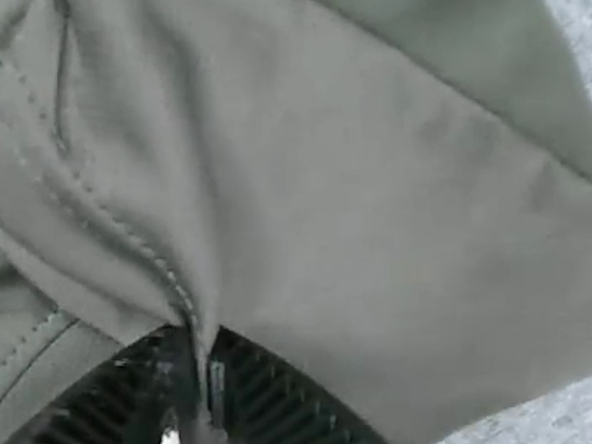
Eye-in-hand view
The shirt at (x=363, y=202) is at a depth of 13.3 cm.
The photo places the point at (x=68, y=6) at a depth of 11.0 cm.
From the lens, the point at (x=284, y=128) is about 12.5 cm away.
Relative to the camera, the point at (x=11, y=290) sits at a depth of 11.9 cm.
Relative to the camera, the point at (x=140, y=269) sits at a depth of 12.2 cm.
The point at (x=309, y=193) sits 12.9 cm from the camera.
